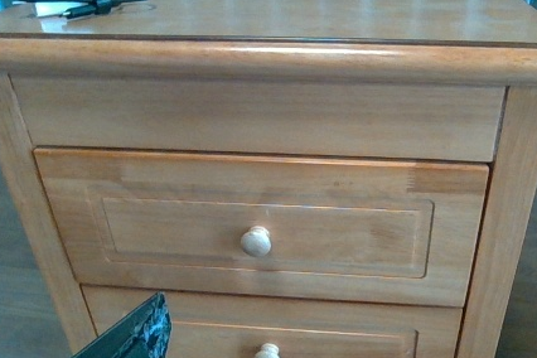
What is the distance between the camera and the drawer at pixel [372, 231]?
I'd say 16.8 in.
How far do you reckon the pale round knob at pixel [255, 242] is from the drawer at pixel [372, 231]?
Straight line: 3.9 in.
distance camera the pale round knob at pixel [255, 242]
16.6 in or so.
